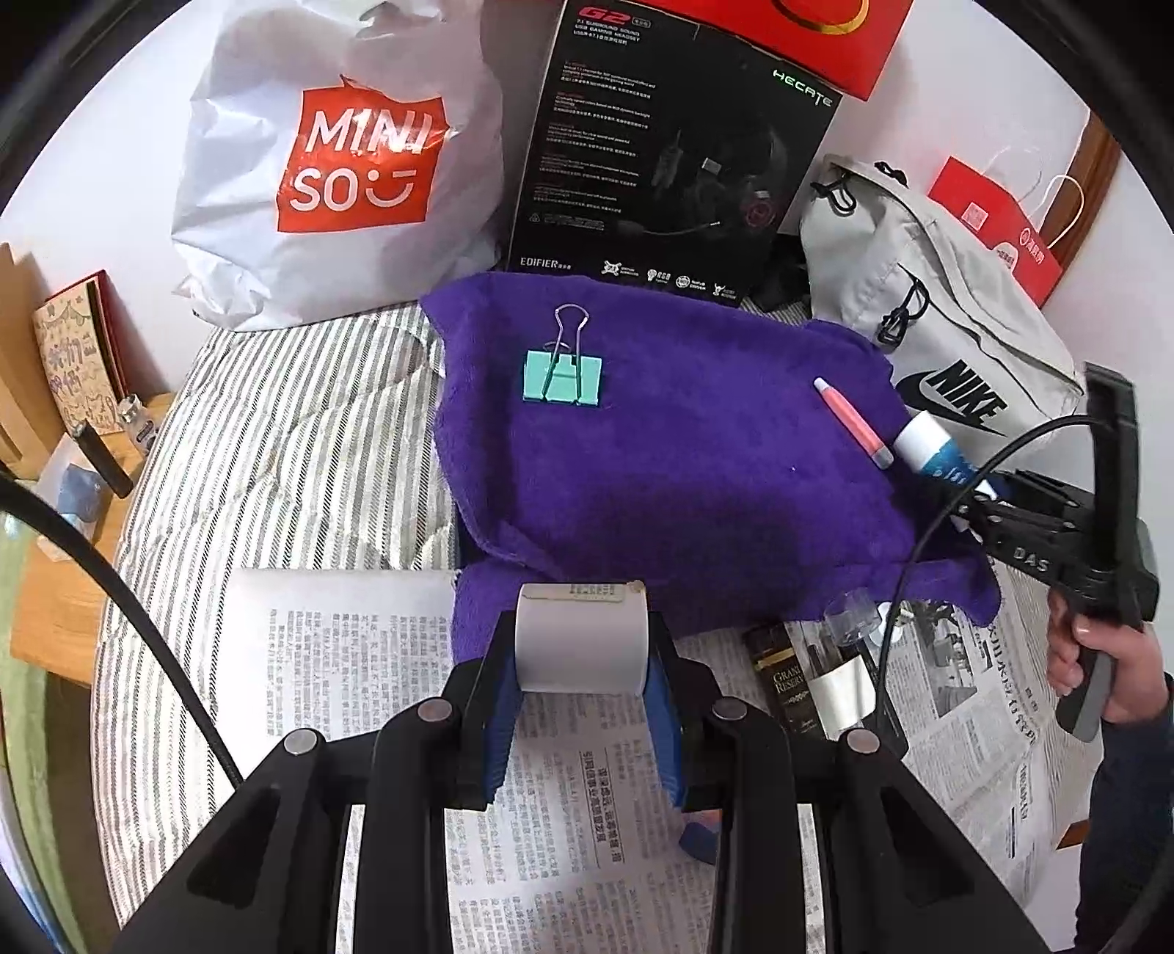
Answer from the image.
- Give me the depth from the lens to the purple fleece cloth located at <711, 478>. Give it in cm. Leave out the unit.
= 23.6
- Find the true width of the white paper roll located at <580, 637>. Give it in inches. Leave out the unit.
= 1.2
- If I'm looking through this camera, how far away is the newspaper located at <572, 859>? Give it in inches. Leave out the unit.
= 5.1
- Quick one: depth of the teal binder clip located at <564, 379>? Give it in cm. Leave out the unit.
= 23.6
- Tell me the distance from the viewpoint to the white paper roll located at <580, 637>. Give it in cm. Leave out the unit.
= 10.0
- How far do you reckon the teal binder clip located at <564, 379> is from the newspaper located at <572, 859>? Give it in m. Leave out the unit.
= 0.226
